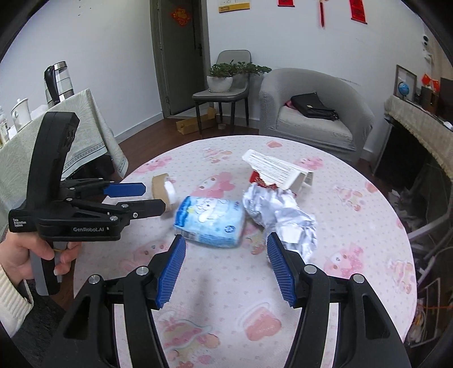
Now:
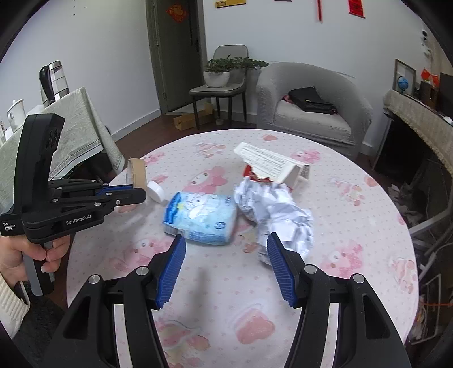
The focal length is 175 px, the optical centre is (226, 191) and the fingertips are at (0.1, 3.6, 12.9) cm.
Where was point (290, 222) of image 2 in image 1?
[296, 226]
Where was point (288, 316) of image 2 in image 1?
[293, 314]
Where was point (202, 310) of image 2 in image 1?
[212, 310]
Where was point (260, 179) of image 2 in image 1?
[267, 185]
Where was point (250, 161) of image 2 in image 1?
[258, 168]
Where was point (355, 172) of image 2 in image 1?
[356, 178]
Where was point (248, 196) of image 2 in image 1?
[256, 201]
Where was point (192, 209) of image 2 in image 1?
[202, 212]
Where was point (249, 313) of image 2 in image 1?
[257, 311]
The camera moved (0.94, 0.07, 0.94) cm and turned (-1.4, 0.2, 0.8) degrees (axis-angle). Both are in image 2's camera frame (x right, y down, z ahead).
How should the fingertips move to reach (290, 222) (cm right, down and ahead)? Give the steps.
In image 1: (296, 226)
Lens distortion: small
Corrected for the turn = (296, 226) rotated by (1.4, -0.2, -0.8) degrees = (295, 221)
Parallax in x = 295 - 290 = 5 px, too small to triangulate
Depth by eye ≈ 13.5 cm
Right of the camera ≈ 5.3 cm
Down from the camera ≈ 2.6 cm
From the fingertips = (right, down, depth) - fingertips = (5.3, 2.6, 13.5) - (0.1, 3.6, 12.9) = (5.2, -1.0, 0.6) cm
Between the fingers? no
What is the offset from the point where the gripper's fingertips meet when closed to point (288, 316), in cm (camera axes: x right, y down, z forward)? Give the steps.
In image 1: (293, 314)
Lens distortion: too large to triangulate
Depth by eye ≈ 11.2 cm
Right of the camera ≈ 5.2 cm
Down from the camera ≈ 10.5 cm
From the fingertips = (right, down, depth) - fingertips = (5.2, 10.5, 11.2) - (0.1, 3.6, 12.9) = (5.1, 6.9, -1.7) cm
Between the fingers? no
